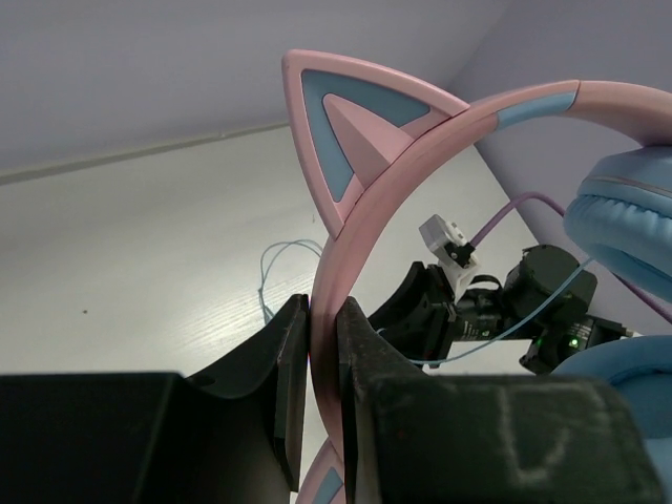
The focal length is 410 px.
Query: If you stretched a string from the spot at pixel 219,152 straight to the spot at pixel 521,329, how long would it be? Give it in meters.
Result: 0.537 m.
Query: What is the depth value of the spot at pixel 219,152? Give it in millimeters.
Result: 693 mm.
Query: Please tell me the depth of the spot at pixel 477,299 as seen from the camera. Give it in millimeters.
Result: 427 mm.
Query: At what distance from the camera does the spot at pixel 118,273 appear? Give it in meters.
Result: 0.560 m.
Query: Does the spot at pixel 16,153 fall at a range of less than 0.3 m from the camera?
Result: Nope.
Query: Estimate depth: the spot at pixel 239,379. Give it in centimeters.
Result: 7.4 cm.
